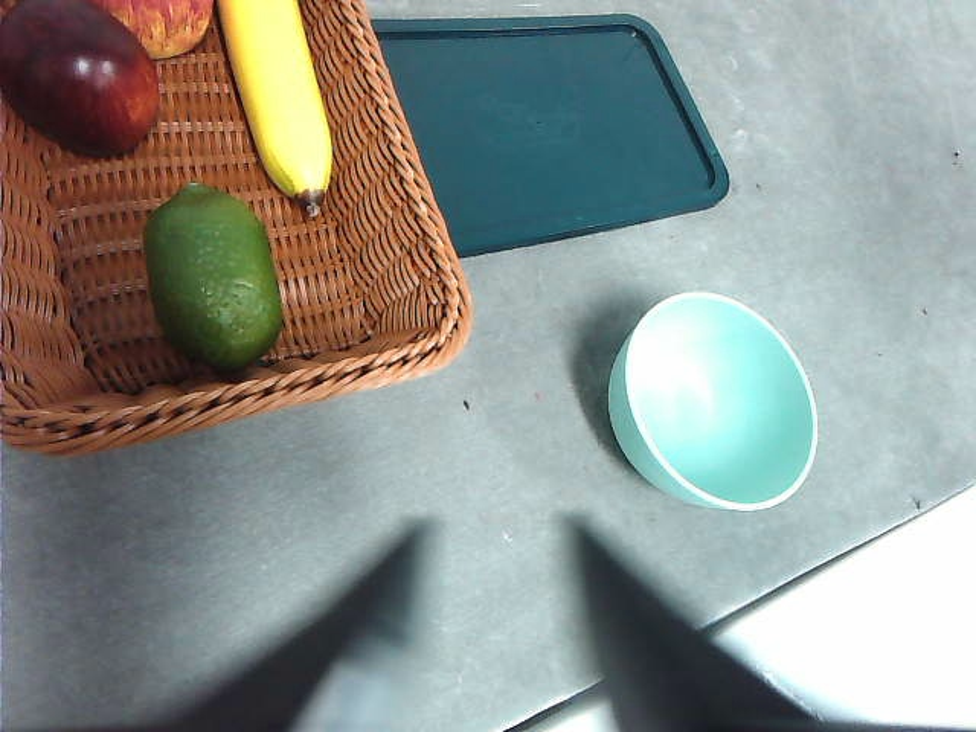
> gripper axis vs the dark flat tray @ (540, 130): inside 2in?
No.
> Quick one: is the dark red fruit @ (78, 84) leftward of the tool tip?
Yes.
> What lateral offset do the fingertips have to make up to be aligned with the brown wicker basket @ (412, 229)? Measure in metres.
0.043m left, roughly.
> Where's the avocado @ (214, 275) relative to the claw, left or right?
Left!
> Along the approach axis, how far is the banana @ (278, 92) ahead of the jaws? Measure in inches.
10.3in ahead.
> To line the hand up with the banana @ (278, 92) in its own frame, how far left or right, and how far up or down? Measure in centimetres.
Shift 11.0cm left and 7.8cm up.
